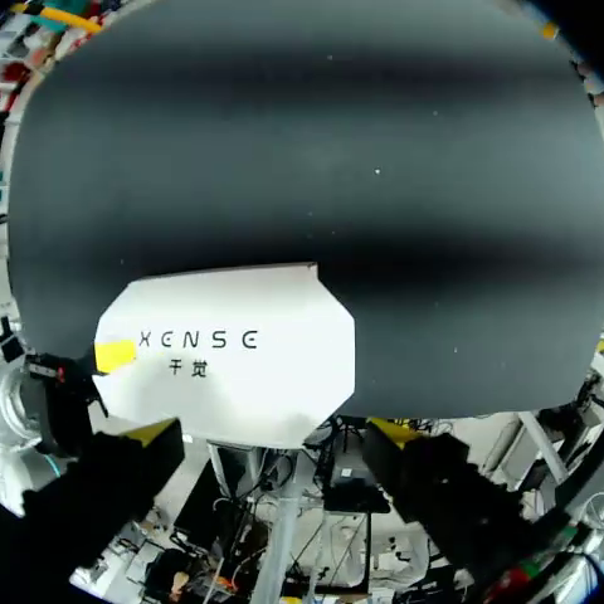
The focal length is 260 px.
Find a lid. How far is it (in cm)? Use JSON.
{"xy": [228, 354], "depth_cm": 21.5}
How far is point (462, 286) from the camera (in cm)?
21.8
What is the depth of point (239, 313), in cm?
22.0
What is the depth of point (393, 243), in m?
0.224
